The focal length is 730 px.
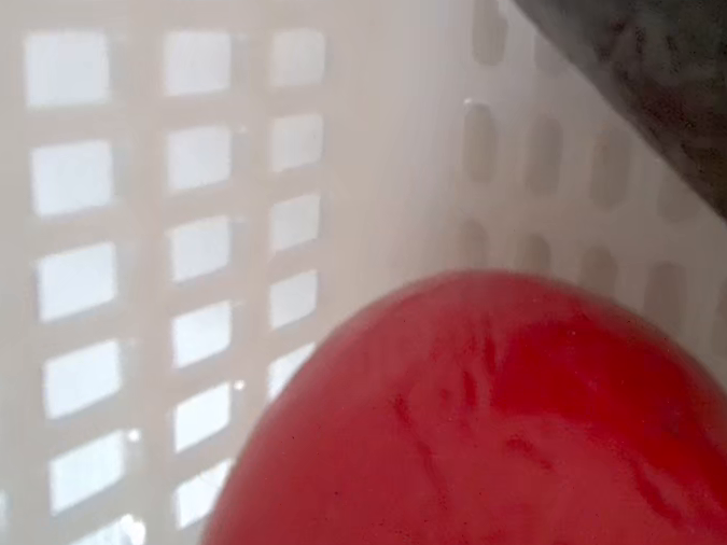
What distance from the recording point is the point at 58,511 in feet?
0.325

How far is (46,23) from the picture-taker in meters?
0.076

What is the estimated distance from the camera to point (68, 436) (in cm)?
9.6

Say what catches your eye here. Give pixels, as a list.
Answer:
- glossy red tomato (491, 541)

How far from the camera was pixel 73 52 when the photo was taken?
0.079 m

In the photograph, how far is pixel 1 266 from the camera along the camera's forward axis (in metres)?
0.083

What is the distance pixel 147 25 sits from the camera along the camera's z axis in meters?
0.082

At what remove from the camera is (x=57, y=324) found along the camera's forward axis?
0.294ft
